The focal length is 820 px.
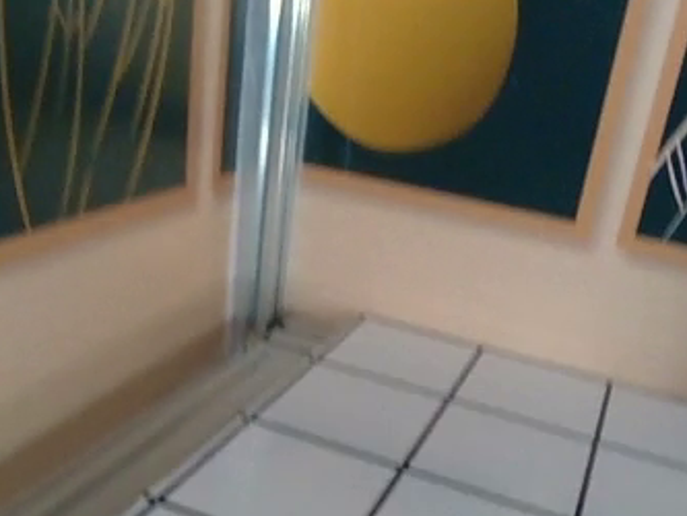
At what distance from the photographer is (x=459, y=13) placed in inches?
23.15

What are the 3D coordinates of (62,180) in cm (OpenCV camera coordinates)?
(-15.6, -4.2, 45.8)

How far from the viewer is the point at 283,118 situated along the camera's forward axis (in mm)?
635

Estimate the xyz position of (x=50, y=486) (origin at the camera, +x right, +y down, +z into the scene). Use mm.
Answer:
(-156, 121, 424)

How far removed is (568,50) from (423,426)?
271 millimetres

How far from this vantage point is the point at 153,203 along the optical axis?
54.5 centimetres

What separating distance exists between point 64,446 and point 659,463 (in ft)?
1.226

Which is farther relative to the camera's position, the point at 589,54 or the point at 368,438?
the point at 589,54

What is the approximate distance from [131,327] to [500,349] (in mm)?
282

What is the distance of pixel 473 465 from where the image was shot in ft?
1.560

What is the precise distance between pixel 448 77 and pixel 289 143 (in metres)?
0.131

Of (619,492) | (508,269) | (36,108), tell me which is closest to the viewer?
(36,108)

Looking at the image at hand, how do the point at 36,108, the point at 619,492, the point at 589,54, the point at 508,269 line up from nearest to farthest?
the point at 36,108 → the point at 619,492 → the point at 589,54 → the point at 508,269

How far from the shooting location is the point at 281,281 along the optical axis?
0.691 metres

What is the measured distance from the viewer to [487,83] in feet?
1.943

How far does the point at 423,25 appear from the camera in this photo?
59.9 centimetres

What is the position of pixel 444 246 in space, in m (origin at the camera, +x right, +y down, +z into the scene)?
(0.078, -0.008, 0.633)

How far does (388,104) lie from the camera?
2.045ft

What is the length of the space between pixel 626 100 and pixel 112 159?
1.107 ft

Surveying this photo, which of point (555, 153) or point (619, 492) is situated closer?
point (619, 492)

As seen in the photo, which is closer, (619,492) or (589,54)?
(619,492)

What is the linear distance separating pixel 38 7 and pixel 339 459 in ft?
0.938

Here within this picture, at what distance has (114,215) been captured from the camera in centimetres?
50.8
